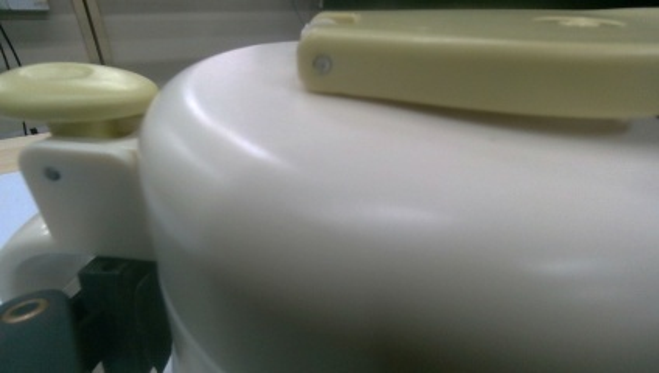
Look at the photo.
Which is farther away in this picture, the lid at column 389, row 233 or point column 47, row 56? Tell me briefly.
Answer:
My answer is point column 47, row 56.
I wonder if point column 512, row 266 is further away from the camera than point column 173, row 62.
Answer:
Nope
More than 1.1 in between the camera and point column 73, row 167?
Answer:
Yep
